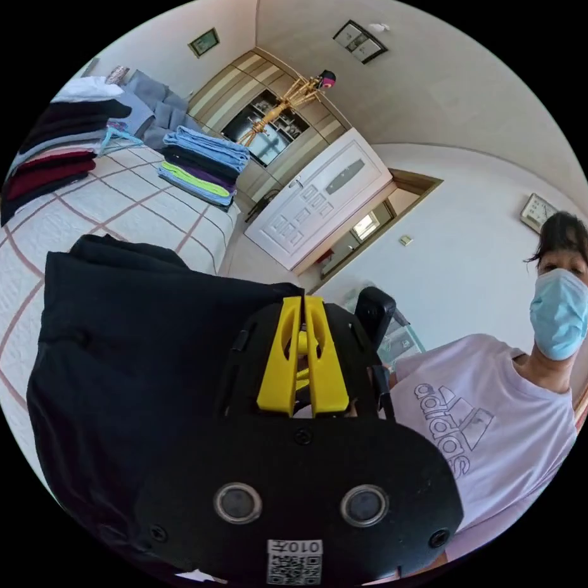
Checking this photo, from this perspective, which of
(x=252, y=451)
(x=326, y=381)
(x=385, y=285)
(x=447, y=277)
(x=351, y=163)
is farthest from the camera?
(x=351, y=163)

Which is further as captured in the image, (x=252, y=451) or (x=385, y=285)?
(x=385, y=285)

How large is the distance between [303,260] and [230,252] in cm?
153.5

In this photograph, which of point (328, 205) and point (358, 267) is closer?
point (358, 267)

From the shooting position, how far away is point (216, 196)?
0.874 meters

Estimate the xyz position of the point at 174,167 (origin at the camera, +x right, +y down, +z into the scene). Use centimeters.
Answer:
(-63.8, -68.1, 68.5)

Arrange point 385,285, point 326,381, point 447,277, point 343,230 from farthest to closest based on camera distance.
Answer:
1. point 343,230
2. point 385,285
3. point 447,277
4. point 326,381

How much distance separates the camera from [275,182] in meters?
3.928

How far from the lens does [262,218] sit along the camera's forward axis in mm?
2806

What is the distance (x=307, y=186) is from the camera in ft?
8.470

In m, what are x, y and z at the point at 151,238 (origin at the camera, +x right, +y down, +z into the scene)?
(-0.431, -0.171, 0.423)

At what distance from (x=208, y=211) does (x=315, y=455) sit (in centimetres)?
103.1

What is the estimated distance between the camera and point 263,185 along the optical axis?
12.962 feet

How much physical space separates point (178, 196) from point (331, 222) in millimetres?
2740

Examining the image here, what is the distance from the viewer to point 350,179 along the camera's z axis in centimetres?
254.3

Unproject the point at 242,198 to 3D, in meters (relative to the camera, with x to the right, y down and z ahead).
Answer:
(-1.282, -2.371, 3.982)

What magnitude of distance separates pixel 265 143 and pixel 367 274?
394.5cm

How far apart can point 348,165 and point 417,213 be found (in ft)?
4.726

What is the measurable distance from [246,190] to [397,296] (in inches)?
164.53

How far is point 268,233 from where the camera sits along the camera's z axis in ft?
9.789

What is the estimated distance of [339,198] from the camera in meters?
2.744

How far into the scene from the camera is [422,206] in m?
1.675

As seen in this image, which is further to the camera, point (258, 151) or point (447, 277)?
point (258, 151)
